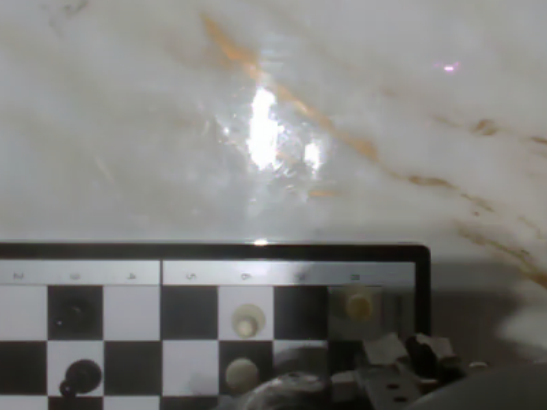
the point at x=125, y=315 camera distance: 25.3cm
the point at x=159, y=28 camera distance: 26.9cm
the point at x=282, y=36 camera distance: 26.7cm
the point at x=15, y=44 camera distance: 27.0cm
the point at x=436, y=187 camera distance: 26.5cm
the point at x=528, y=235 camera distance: 26.4cm
